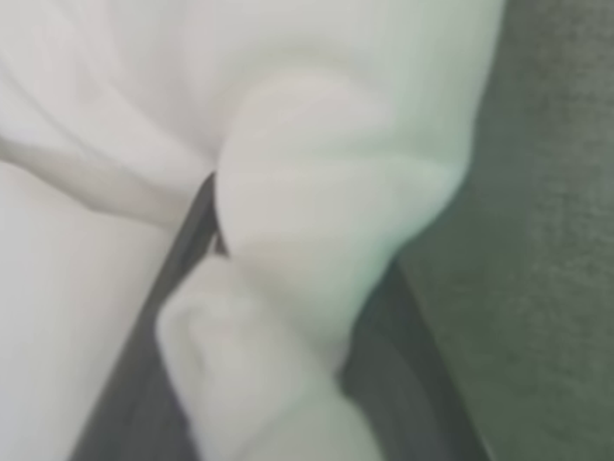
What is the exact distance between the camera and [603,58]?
3.57 inches

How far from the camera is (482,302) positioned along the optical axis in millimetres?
111

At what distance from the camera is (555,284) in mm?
103

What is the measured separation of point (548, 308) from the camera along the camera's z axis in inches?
4.12

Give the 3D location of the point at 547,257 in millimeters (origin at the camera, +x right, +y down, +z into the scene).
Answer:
(34, 4, 103)

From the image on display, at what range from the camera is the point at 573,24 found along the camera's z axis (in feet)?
0.300

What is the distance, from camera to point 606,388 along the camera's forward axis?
10.2 cm

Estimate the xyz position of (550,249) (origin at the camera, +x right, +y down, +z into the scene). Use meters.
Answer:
(0.034, 0.002, 0.102)

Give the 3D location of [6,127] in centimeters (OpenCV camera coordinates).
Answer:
(-5.9, -2.0, 13.2)

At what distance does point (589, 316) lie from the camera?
0.101m

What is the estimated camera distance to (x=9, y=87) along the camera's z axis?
5.10 inches

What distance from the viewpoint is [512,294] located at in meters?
0.108
